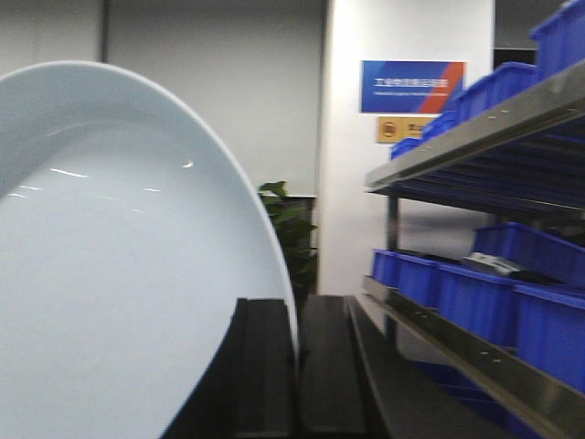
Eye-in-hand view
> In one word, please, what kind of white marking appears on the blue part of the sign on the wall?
Text
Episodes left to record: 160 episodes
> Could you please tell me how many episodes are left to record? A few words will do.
160 episodes
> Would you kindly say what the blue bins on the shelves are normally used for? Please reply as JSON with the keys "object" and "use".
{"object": "blue bins", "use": "storing and organising items"}
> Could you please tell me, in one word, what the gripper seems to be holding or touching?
Plate
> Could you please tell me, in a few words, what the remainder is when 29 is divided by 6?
The remainder is 5
> Please tell me whether the plate near (x=119, y=275) or pixel (x=459, y=304) is farther from the camera.
pixel (x=459, y=304)
